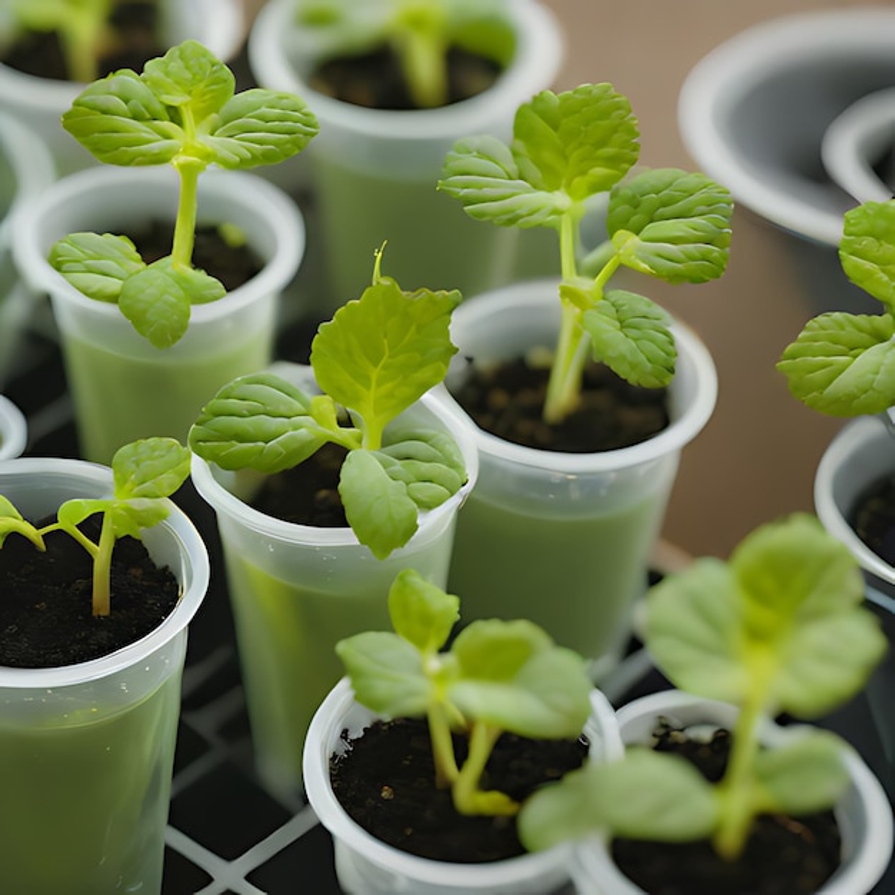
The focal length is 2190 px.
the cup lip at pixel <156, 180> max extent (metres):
0.08
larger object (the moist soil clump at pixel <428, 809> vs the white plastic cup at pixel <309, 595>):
white plastic cup
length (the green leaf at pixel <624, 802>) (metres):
0.04
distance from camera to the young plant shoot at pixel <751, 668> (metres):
0.40
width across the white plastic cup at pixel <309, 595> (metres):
0.06
